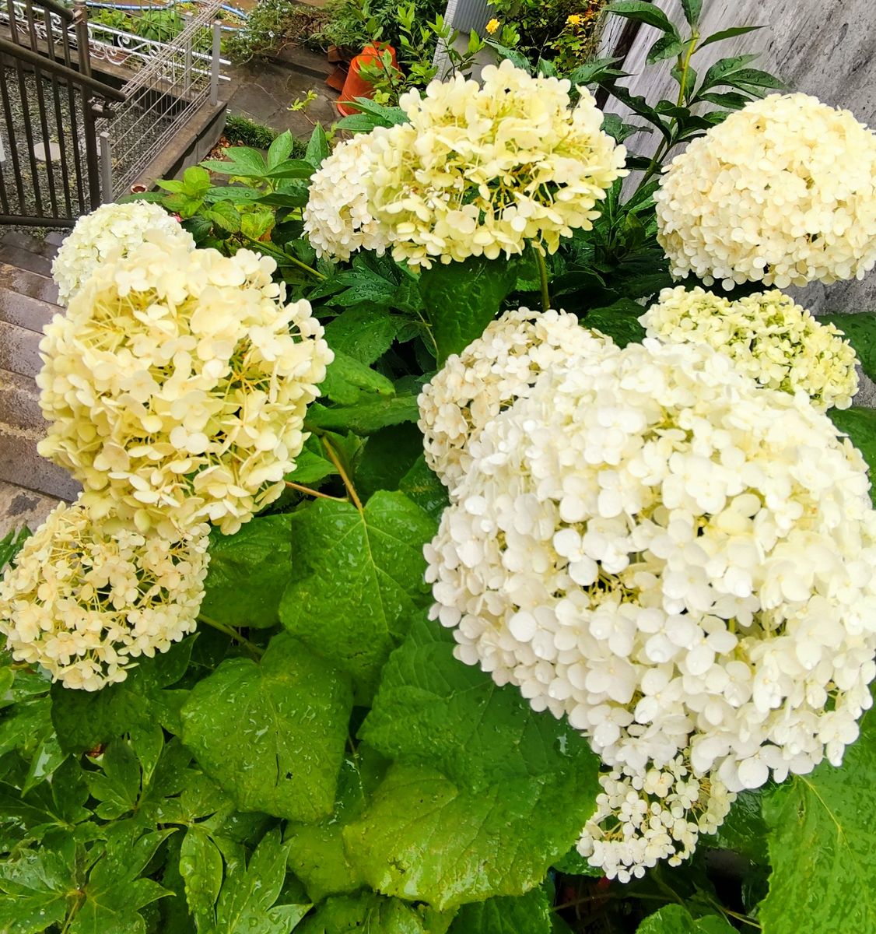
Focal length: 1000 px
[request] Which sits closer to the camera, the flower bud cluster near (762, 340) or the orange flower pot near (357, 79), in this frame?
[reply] flower bud cluster
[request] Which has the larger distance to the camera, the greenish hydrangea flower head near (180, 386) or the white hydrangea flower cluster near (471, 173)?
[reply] white hydrangea flower cluster
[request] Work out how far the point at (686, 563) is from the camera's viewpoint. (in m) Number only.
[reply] 0.434
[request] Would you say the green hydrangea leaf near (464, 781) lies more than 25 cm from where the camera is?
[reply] Yes.
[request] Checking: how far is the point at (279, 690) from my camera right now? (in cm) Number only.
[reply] 62.6
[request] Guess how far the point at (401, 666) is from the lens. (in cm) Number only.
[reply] 52.8
